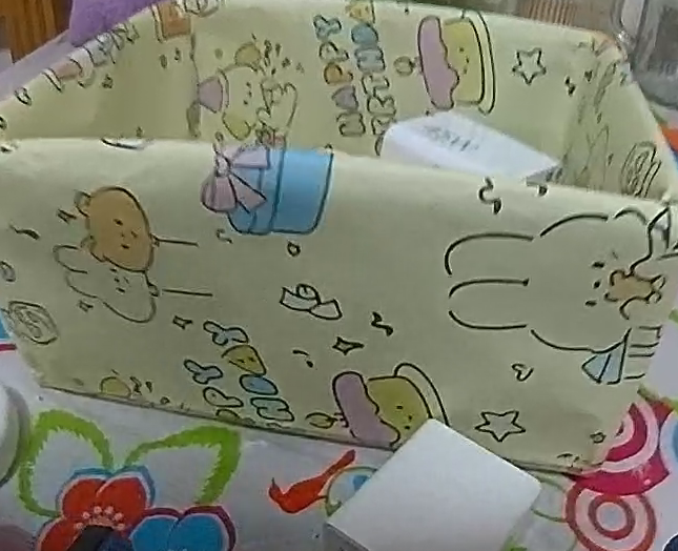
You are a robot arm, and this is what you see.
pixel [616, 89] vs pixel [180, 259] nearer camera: pixel [180, 259]
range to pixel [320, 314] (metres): 0.16
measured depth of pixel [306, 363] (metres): 0.17
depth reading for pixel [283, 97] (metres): 0.28
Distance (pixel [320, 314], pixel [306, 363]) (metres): 0.02
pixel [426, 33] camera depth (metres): 0.25
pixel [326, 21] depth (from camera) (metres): 0.26
